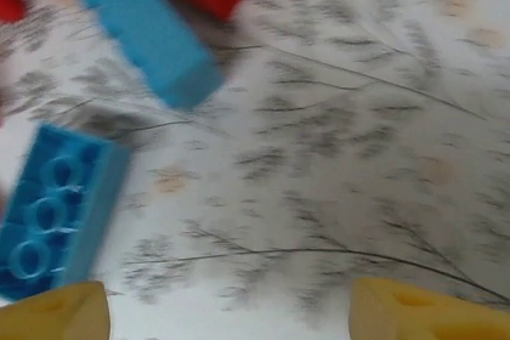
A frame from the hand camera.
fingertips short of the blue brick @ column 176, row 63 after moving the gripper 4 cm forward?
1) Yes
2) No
1) Yes
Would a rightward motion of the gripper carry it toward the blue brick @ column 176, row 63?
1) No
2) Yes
1) No
